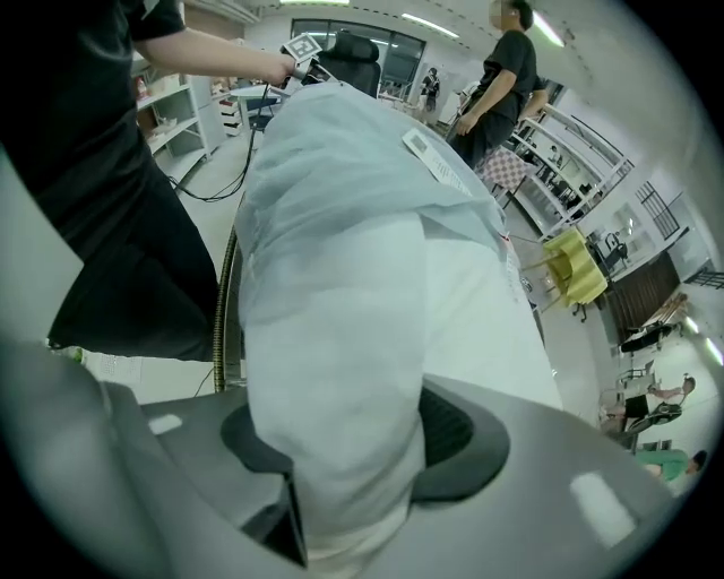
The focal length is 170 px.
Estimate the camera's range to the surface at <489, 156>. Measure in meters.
Roughly 1.354 meters
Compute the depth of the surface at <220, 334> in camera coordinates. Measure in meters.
Roughly 0.214 meters
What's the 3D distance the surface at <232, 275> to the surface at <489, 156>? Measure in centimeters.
Roughly 248.8 centimeters
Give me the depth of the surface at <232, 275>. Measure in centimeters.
Roughly 26.2 centimeters
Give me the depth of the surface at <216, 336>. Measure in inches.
Roughly 8.3 inches
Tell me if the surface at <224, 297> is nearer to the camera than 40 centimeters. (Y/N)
Y
